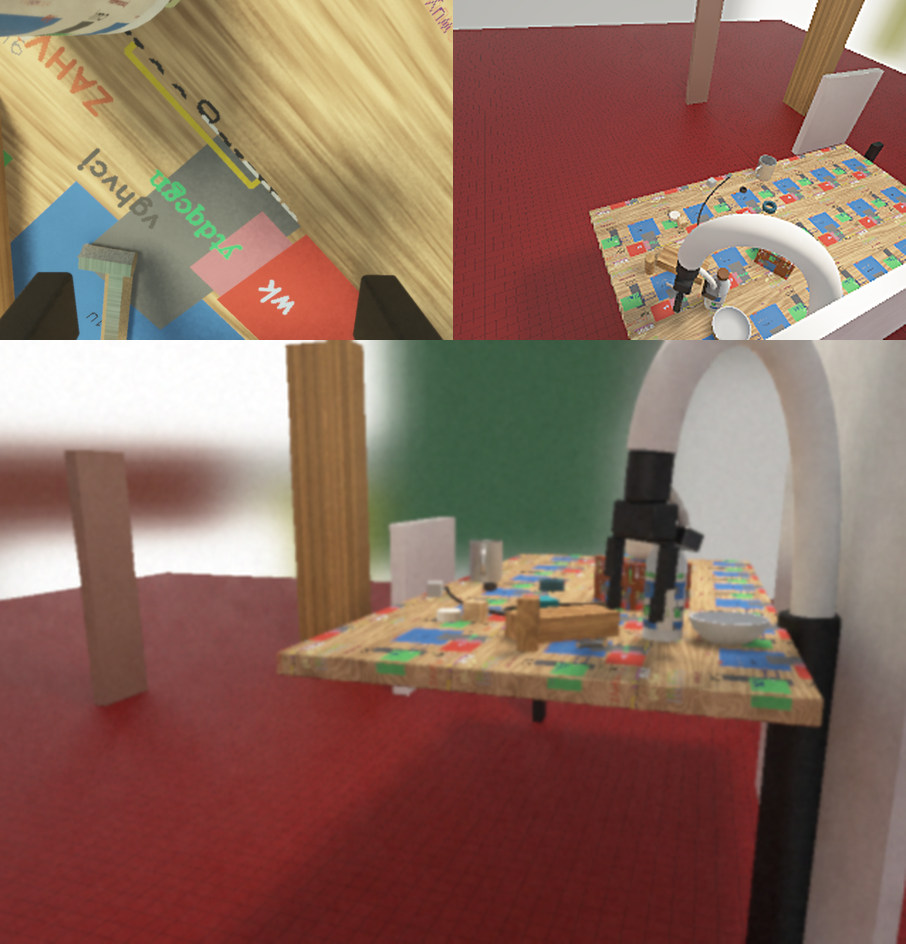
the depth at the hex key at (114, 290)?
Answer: About 13.9 centimeters
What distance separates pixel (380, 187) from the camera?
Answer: About 13.1 centimeters
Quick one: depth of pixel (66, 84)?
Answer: About 12.4 centimeters
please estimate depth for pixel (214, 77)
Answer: About 12.1 centimeters
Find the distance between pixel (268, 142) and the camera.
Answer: About 12.8 centimeters
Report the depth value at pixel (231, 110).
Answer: About 12.5 centimeters
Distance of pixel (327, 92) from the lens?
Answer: About 12.2 centimeters
